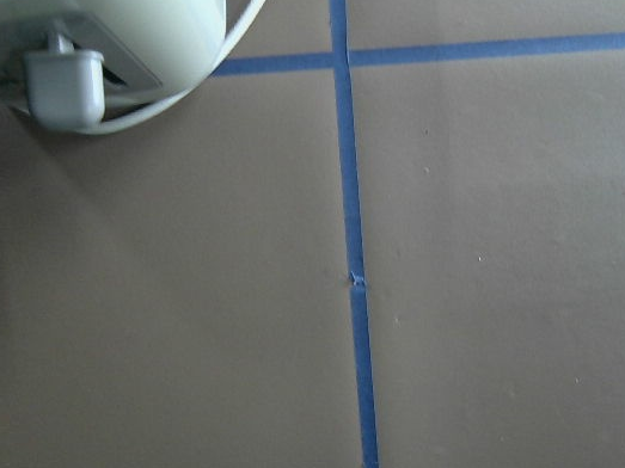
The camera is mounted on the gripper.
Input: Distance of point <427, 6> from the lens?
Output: 33.9 cm
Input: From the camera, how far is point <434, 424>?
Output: 34.3 cm
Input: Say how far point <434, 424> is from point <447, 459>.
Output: 2.4 cm
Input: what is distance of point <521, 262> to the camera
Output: 34.2 cm
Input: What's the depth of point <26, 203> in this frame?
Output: 33.6 cm
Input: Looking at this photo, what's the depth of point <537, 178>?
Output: 34.2 cm
